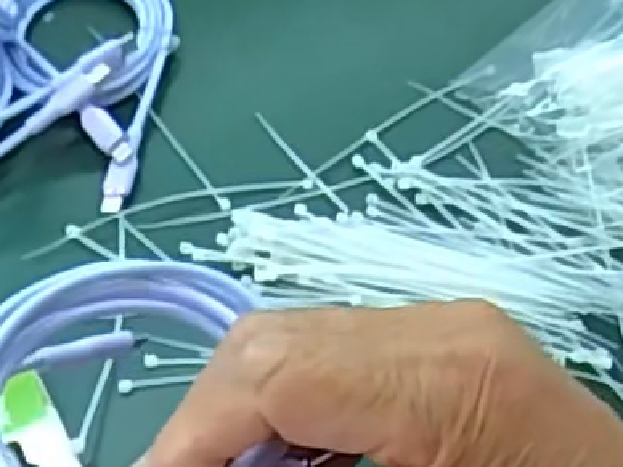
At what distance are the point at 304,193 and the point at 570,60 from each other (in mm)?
130

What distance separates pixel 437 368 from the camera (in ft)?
0.687

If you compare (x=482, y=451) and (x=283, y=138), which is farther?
(x=283, y=138)

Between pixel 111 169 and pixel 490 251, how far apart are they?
0.156 meters

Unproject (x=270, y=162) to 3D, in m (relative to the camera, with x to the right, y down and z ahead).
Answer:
(-0.016, -0.029, 0.444)

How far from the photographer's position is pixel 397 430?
20.7 centimetres

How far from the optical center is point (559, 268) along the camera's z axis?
404 mm

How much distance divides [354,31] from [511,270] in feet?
0.571

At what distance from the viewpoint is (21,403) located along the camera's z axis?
0.371 m

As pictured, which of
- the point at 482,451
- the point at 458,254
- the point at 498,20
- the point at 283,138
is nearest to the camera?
the point at 482,451

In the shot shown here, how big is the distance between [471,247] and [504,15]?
0.518 ft

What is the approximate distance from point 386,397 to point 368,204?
223 mm

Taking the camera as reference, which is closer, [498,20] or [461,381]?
[461,381]

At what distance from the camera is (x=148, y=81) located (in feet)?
1.502

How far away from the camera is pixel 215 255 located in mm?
410

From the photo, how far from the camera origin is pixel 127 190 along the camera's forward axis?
43.3 cm

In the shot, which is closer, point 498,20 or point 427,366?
point 427,366

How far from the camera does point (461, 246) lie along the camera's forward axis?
0.414 meters

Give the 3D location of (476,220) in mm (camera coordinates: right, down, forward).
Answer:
(67, -5, 421)

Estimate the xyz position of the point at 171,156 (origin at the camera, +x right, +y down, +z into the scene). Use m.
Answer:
(-0.058, -0.032, 0.449)

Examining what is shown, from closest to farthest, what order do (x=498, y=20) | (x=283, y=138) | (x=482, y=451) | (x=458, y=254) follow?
(x=482, y=451) → (x=458, y=254) → (x=283, y=138) → (x=498, y=20)

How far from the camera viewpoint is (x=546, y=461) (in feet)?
0.681

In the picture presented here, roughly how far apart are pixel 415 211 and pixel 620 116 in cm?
9.5
